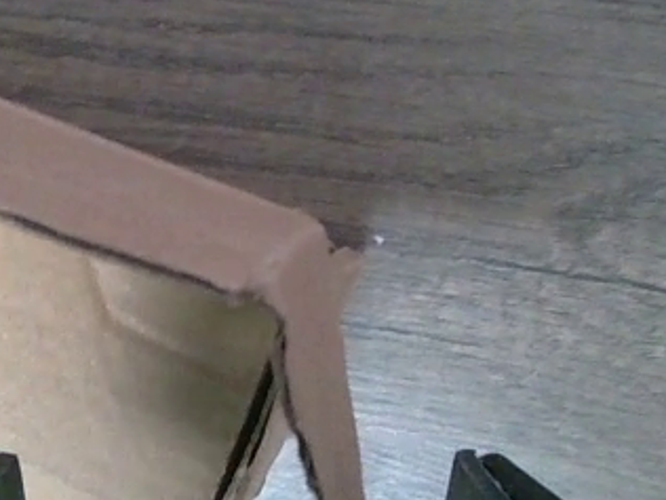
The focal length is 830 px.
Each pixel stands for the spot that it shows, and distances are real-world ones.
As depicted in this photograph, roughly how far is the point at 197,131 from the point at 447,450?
0.327 ft

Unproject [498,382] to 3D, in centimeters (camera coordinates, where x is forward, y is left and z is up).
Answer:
(20.4, -3.9, -3.1)

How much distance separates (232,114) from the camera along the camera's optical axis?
0.674 feet

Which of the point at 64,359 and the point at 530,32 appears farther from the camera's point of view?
the point at 530,32

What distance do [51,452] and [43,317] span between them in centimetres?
2.0

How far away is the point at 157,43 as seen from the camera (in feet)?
0.676

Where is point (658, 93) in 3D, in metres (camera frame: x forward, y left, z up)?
(0.196, -0.073, 0.036)

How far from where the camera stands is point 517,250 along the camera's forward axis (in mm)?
202

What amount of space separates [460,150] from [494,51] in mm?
25

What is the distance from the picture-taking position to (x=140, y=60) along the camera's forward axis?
207 mm

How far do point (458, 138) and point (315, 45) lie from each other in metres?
0.041

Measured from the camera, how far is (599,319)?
20.1 cm

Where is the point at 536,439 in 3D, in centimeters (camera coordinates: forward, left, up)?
(20.4, -4.7, -4.5)

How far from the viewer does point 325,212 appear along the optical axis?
205mm

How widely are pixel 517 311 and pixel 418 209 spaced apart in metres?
0.033

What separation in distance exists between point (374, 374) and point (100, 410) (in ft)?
0.330

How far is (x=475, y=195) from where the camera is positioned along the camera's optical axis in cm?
20.2

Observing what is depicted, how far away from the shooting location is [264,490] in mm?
212

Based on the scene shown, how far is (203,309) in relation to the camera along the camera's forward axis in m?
0.112

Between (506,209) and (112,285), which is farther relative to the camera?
(506,209)
